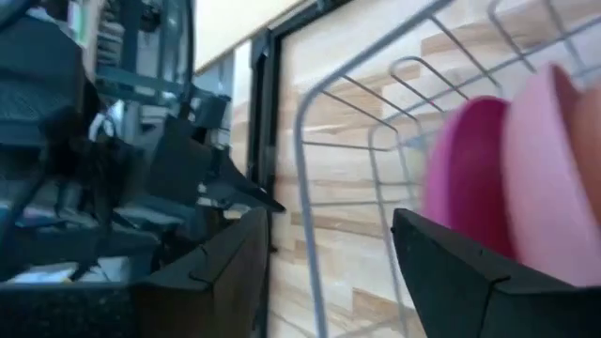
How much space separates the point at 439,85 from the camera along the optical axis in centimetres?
33.2

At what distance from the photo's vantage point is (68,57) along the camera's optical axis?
14.8 cm

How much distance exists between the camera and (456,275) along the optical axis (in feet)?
0.23

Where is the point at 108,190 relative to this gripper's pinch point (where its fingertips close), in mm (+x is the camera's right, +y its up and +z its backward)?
(-136, 7, -84)

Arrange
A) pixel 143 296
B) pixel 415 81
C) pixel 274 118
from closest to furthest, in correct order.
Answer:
pixel 143 296 < pixel 415 81 < pixel 274 118

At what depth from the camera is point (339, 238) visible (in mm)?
429

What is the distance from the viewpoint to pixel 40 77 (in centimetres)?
14.1

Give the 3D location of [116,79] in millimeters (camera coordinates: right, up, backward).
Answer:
(-1282, 634, -2063)

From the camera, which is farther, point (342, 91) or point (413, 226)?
point (342, 91)

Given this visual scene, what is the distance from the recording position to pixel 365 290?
38.8cm

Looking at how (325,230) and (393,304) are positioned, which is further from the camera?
(325,230)

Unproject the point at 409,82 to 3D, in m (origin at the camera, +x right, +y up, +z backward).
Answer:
(0.126, 0.107, -0.360)

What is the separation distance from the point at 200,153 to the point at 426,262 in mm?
148

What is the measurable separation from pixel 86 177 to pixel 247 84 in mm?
503

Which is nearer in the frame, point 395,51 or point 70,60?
point 70,60

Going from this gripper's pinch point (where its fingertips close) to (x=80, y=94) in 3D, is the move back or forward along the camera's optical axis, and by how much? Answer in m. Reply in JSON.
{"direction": "forward", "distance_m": 0.043}

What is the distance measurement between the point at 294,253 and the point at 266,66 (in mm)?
349

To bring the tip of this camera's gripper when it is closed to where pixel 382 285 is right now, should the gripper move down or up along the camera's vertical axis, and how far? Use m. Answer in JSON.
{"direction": "down", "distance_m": 0.121}

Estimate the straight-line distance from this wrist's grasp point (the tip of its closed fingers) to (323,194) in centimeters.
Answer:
35.2

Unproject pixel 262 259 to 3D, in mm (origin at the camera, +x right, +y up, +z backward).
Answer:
(-13, -28, -96)

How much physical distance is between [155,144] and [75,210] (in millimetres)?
77

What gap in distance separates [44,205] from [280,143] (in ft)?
1.28

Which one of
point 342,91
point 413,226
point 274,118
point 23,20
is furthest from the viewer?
point 274,118

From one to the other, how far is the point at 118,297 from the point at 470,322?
67 millimetres

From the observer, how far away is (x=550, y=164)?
4.39 inches

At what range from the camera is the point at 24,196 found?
185 millimetres

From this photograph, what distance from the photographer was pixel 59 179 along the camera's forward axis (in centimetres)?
18.7
